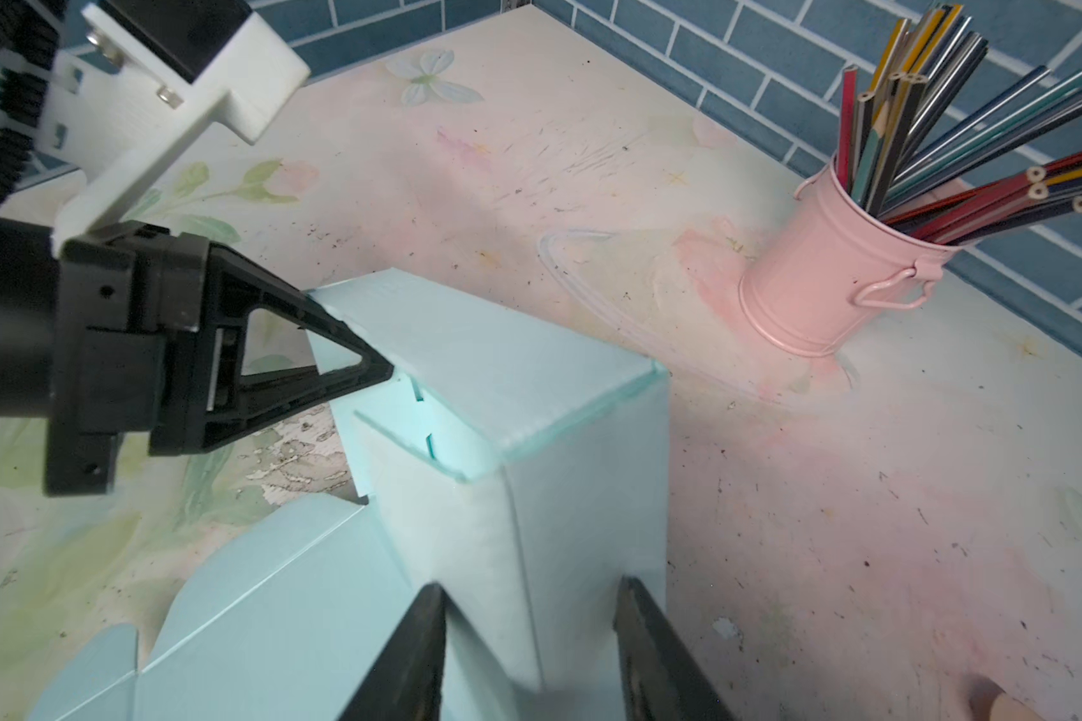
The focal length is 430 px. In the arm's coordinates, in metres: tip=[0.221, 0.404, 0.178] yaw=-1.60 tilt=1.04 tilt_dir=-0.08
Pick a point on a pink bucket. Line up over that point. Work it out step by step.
Pink bucket: at (839, 267)
Going straight down, the gripper lands at: (519, 603)
Gap right in the image: about 0.218 m
Gap up in the image: about 0.188 m
Image right, in the arm's axes = (cos(yaw), sin(yaw)) = (cos(-1.60), sin(-1.60)) = (-0.029, -1.000)
Image up, in the arm's axes = (-sin(yaw), cos(yaw)) = (1.000, -0.029)
Move = gap right * image right + gap up * image up = 0.218 * (-0.029, -1.000) + 0.188 * (1.000, -0.029) = (0.182, -0.223) m
Goal = tip + move = (0.221, 0.404) + (0.182, -0.223) = (0.403, 0.181) m
Distance to move = sqrt(0.182^2 + (-0.223)^2) = 0.288 m
Lined up before moving (within 0.02 m)? 0.288 >= 0.02, so no
